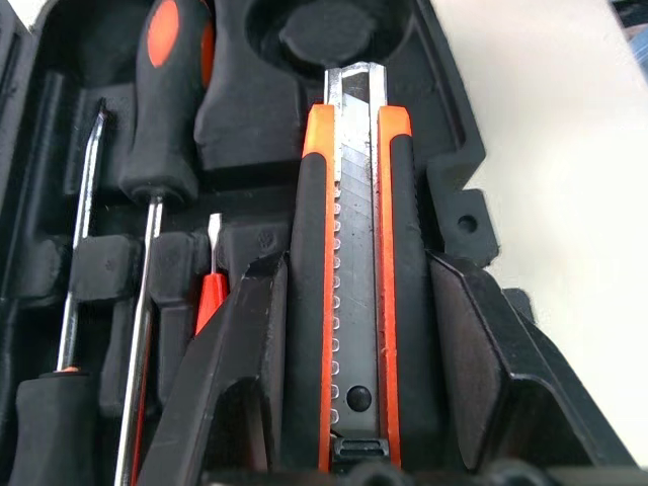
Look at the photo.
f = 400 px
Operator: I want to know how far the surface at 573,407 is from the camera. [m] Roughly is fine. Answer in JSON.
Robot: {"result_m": 0.05}
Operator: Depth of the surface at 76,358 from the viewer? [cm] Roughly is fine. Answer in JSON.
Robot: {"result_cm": 11}
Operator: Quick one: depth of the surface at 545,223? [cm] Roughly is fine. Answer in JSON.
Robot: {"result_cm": 12}
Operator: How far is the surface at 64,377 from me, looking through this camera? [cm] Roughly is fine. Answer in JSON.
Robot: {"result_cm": 10}
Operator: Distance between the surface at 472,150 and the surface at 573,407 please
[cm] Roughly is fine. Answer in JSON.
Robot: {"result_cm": 7}
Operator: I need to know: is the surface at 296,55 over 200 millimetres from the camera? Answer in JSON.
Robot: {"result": false}
